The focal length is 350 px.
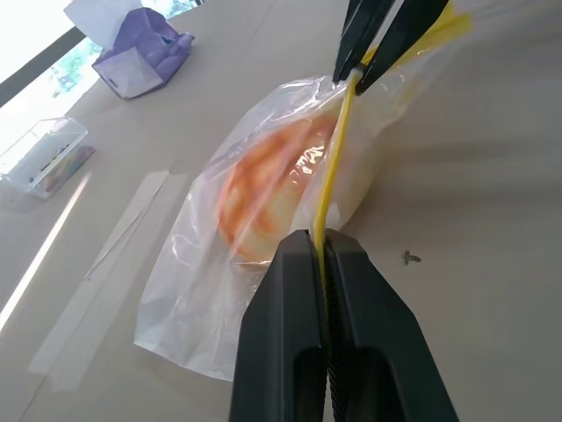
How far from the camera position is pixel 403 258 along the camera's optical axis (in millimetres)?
157

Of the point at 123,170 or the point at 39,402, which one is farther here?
the point at 123,170

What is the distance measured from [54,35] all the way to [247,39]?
1.844 ft

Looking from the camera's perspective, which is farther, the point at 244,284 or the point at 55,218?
the point at 55,218

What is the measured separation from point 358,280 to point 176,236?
191mm

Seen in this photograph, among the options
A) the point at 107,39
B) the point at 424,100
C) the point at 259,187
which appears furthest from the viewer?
the point at 107,39

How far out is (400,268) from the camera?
6.07 inches

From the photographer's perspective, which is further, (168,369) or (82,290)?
(82,290)

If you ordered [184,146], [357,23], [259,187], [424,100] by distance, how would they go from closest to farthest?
[357,23] → [259,187] → [424,100] → [184,146]

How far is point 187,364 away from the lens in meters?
0.17

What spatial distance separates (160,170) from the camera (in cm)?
32.2

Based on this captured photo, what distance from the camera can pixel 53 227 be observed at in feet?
1.14

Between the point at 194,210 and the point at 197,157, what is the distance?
8.2 cm

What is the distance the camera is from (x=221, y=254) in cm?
20.1

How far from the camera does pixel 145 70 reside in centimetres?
44.9

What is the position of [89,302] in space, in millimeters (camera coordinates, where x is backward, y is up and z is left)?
(-244, -62, 136)

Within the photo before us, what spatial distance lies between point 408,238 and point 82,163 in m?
0.41

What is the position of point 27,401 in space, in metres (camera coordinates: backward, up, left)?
(-0.210, -0.114, 0.154)

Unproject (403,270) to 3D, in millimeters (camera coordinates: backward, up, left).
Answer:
(-153, -24, -54)

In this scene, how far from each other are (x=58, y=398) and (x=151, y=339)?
0.07 metres

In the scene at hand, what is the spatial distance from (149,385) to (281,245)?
0.14 meters

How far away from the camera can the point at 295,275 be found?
7.2cm

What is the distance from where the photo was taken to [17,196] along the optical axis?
0.45 m
